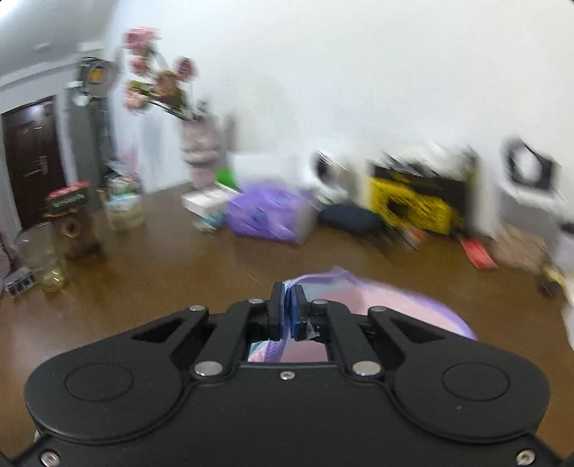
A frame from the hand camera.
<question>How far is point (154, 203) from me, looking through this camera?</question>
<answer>around 77.3 centimetres</answer>
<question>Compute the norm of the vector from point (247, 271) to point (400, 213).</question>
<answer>around 28.7 centimetres</answer>
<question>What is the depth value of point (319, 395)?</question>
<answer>around 4.8 centimetres</answer>
